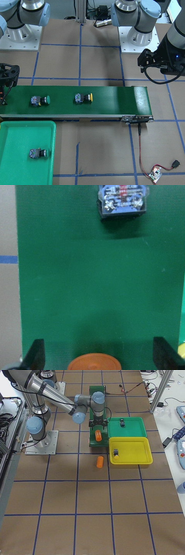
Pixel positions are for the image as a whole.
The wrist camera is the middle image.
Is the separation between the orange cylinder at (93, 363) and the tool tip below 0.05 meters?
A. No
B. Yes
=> B.
